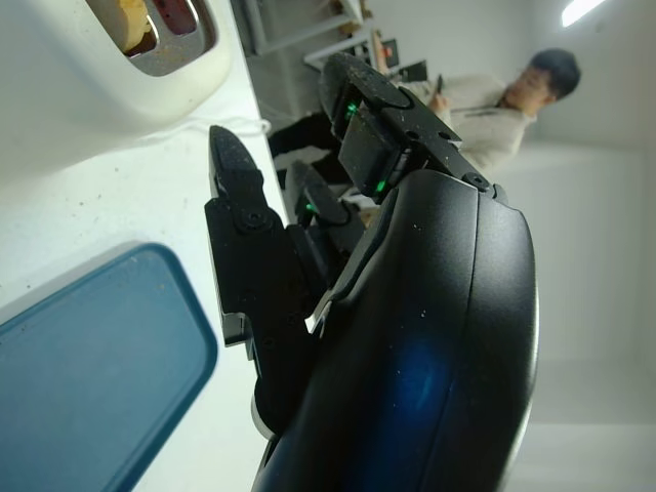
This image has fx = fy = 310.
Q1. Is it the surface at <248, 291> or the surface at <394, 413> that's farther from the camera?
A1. the surface at <248, 291>

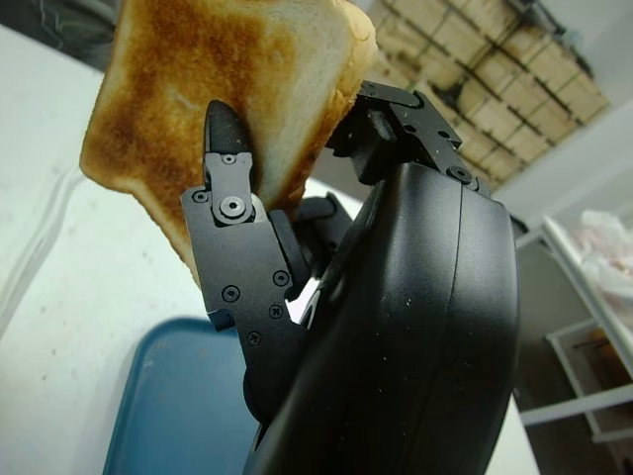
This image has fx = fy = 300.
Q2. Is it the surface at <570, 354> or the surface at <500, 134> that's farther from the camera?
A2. the surface at <500, 134>

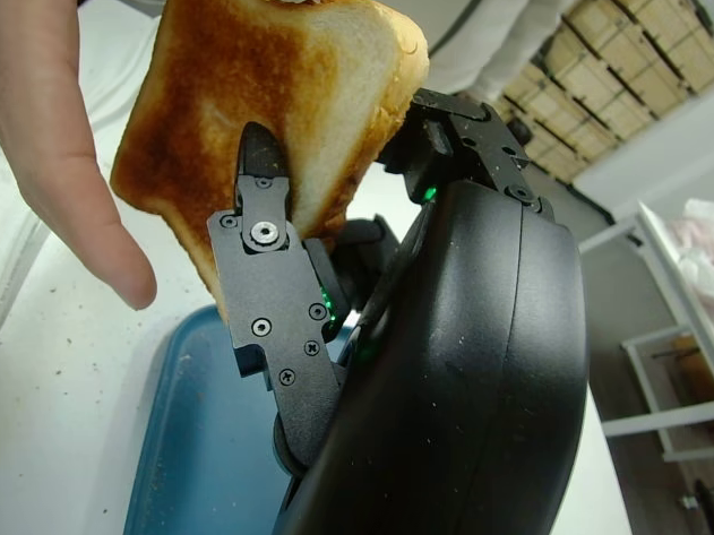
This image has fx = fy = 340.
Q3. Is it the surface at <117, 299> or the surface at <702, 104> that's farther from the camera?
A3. the surface at <702, 104>

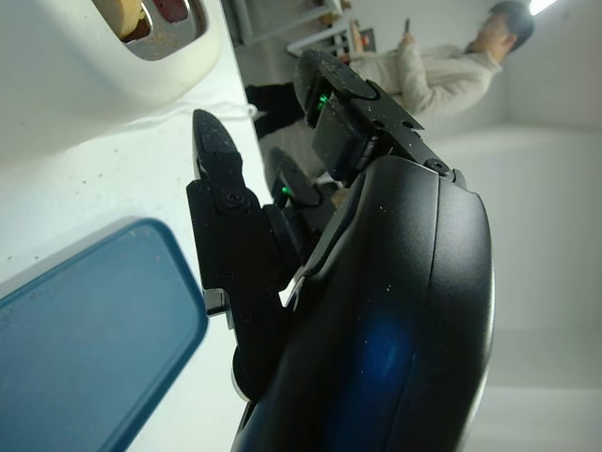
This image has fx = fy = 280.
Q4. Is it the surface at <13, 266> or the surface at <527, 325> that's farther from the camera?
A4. the surface at <527, 325>

